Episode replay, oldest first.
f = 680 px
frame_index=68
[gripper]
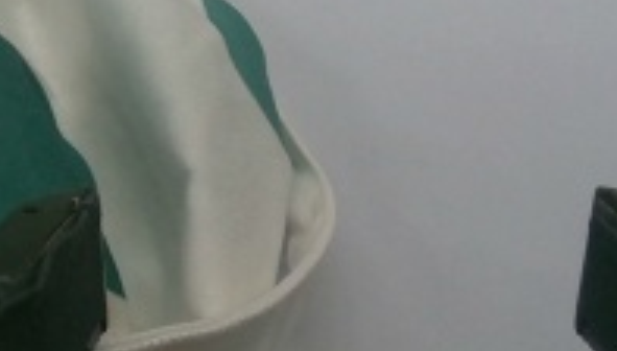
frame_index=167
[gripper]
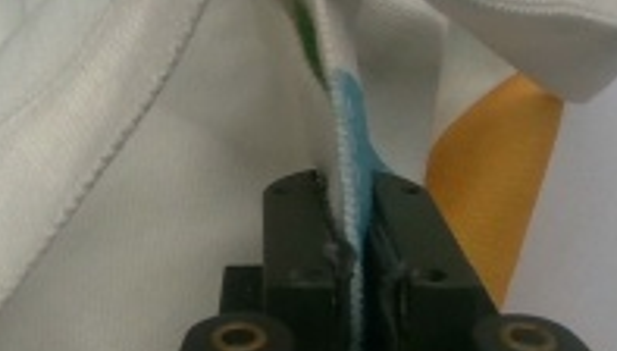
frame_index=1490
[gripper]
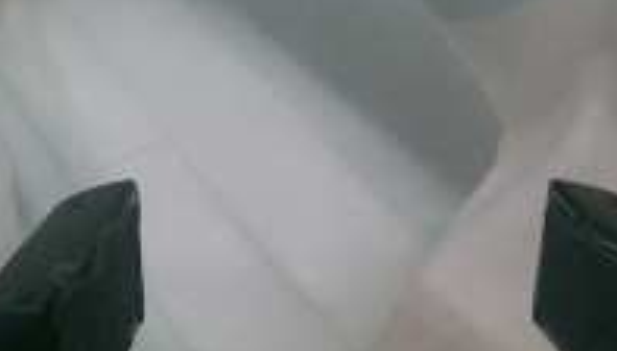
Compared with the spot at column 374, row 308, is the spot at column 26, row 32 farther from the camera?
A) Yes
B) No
A
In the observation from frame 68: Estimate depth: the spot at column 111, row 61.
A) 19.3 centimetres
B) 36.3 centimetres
A
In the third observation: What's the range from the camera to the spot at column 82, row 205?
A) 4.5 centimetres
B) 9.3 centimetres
B
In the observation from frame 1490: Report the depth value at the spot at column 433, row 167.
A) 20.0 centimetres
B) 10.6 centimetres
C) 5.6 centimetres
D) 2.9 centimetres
A
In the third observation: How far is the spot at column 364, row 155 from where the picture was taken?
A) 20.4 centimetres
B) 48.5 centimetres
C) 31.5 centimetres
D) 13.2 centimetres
A
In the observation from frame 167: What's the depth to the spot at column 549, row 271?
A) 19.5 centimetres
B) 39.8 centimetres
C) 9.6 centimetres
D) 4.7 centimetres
A
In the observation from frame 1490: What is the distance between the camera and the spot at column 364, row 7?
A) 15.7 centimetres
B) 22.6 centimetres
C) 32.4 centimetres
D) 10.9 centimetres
B
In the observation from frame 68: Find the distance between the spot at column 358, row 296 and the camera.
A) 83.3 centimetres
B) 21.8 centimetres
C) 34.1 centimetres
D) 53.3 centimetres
B
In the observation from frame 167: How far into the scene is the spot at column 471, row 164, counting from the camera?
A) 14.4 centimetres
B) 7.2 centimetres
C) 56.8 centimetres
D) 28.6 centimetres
A
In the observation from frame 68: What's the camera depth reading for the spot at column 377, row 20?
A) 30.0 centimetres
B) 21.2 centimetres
A
